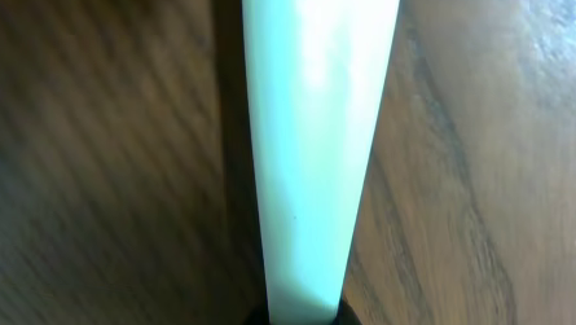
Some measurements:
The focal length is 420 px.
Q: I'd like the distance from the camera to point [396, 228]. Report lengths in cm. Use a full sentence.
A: Point [396, 228] lies at roughly 8.2 centimeters from the camera.
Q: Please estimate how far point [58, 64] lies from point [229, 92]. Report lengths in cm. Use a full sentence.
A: A string stretched from point [58, 64] to point [229, 92] would measure 2.9 centimeters.
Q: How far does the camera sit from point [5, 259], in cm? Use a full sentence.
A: Point [5, 259] lies at roughly 9.1 centimeters from the camera.
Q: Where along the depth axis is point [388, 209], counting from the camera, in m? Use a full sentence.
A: Point [388, 209] appears at a camera distance of 0.080 meters.
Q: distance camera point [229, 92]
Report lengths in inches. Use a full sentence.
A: Point [229, 92] sits 2.8 inches from the camera.
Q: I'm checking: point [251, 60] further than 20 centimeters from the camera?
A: no
